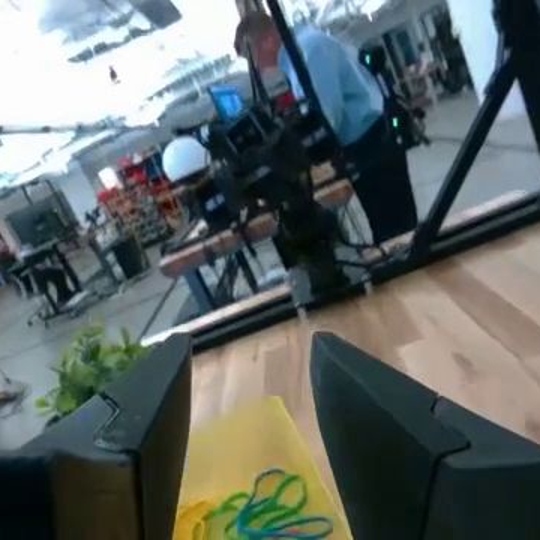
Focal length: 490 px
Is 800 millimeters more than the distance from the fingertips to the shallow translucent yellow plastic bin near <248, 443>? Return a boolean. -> True
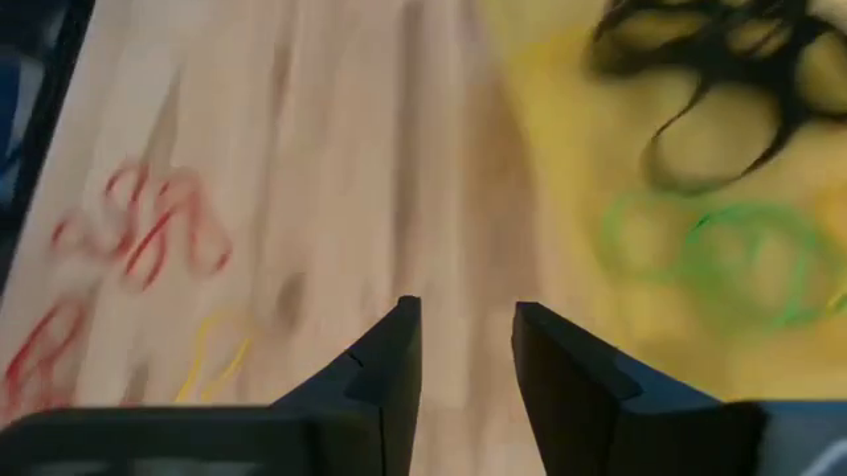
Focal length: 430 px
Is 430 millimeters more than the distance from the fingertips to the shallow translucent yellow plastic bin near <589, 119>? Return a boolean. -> True
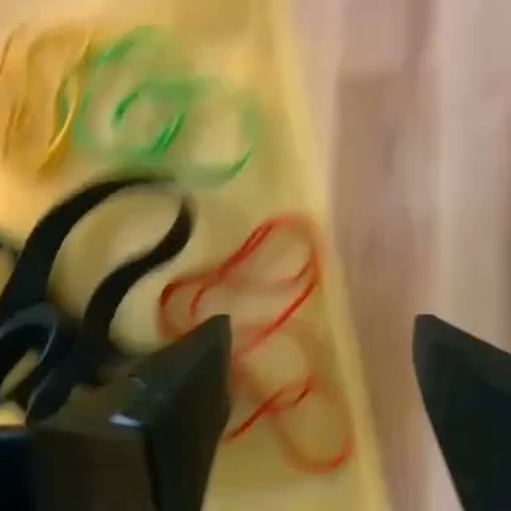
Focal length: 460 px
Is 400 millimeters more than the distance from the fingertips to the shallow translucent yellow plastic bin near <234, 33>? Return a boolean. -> True
